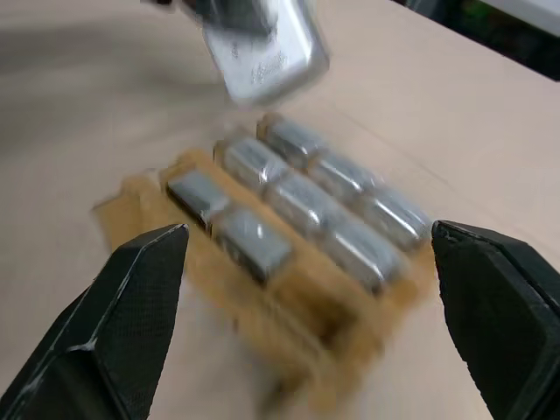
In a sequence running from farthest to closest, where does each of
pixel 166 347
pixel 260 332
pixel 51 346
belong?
pixel 260 332
pixel 166 347
pixel 51 346

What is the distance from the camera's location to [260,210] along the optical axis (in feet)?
0.750

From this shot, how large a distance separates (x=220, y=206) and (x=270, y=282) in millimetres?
56

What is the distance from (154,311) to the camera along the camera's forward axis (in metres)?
0.076

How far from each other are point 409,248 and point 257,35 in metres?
0.166

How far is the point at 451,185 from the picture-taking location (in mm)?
348

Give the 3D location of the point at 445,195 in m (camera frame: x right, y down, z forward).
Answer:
(0.167, -0.013, 0.336)

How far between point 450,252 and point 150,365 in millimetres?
77

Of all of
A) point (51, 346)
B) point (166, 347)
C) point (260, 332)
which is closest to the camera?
point (51, 346)

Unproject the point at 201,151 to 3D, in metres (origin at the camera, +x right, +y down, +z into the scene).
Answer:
(-0.053, -0.042, 0.253)

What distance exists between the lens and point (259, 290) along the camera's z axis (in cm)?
19.5

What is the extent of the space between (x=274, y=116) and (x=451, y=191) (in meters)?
0.194

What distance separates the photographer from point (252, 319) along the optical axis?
189 millimetres

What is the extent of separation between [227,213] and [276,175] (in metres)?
0.046

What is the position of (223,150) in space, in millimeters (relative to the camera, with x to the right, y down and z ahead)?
(-36, -41, 246)

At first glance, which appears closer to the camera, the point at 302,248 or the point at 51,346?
the point at 51,346

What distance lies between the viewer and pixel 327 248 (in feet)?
0.703

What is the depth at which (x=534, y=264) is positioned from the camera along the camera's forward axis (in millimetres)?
67

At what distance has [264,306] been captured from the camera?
18.8 centimetres

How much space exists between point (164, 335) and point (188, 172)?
0.525ft

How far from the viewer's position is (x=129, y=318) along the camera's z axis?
0.065 metres

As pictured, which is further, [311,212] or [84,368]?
[311,212]

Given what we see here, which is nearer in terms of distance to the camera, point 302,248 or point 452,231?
point 452,231
